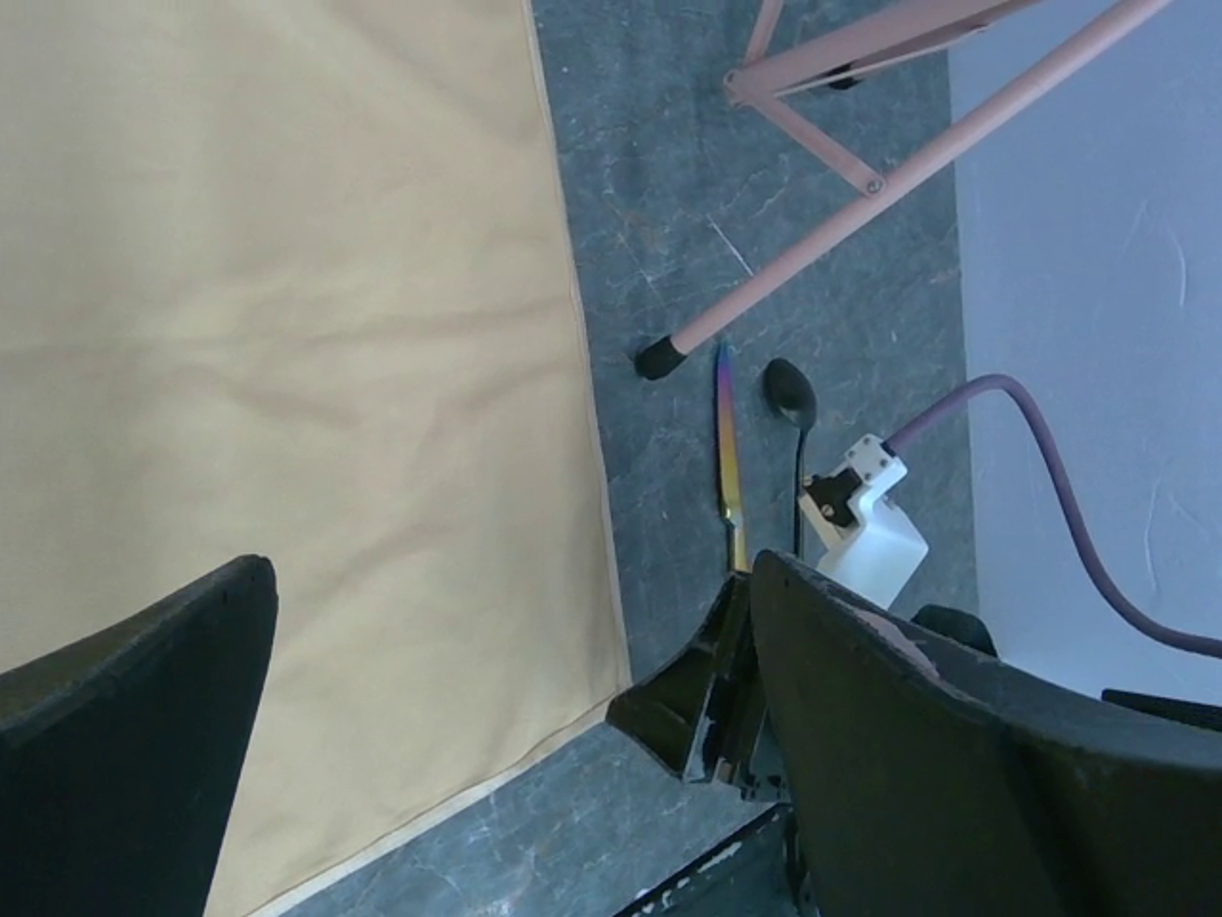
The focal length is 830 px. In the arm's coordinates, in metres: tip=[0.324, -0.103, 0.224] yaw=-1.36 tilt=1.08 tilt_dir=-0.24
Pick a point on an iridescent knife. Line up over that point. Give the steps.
Iridescent knife: pixel (722, 358)
Where the gripper would land: (160, 530)
Error right in the picture ≈ 0.352 m
Error up in the picture ≈ 0.100 m
Picture right, in the arm's axes = (cos(yaw), sin(yaw)) = (cos(-1.36), sin(-1.36)) = (0.209, -0.978)
Picture up, in the arm's axes = (-sin(yaw), cos(yaw)) = (0.978, 0.209)
Move = error right × picture right + error up × picture up = 0.352 × (0.209, -0.978) + 0.100 × (0.978, 0.209) = (0.171, -0.323) m
Goal = tip + move = (0.324, -0.103) + (0.171, -0.323) = (0.495, -0.426) m
Distance to move = √(0.171² + (-0.323)²) = 0.365 m
Lined up before the move (within 0.02 m)? 0.365 ≥ 0.02, so no
